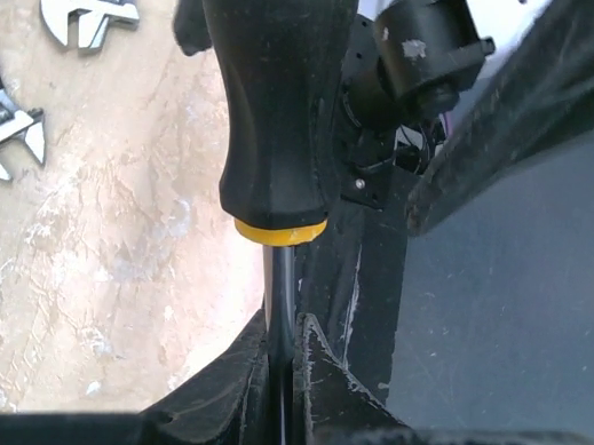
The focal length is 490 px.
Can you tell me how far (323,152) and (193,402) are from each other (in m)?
0.05

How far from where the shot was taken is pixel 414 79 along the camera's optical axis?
364 millimetres

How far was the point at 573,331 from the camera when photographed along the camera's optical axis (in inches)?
21.93

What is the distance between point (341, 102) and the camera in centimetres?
46.7

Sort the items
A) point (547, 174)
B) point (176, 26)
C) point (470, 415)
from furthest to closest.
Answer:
point (547, 174)
point (470, 415)
point (176, 26)

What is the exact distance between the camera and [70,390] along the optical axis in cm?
32.4

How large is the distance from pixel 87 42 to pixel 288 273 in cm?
34.1

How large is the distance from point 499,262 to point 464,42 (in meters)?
0.26

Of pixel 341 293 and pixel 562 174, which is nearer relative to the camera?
pixel 341 293

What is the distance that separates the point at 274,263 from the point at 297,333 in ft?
0.09

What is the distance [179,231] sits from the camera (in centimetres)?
38.2

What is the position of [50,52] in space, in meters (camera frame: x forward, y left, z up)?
(0.373, 0.182, 0.126)

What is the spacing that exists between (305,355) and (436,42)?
0.32 metres

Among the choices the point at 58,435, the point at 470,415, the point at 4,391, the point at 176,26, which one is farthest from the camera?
the point at 470,415

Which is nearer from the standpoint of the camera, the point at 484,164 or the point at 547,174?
the point at 484,164

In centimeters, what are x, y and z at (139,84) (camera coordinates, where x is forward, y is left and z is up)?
(39.7, 12.5, 10.9)

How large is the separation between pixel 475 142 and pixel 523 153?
0.080 feet

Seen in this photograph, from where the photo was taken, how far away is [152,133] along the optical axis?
0.39 m

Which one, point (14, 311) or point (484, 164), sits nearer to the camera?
point (484, 164)

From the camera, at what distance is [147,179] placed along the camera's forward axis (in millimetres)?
381

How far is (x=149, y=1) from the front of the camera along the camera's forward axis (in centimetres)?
41.8

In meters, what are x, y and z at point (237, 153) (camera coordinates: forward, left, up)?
(0.089, 0.011, 0.012)

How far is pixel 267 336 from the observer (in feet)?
0.38
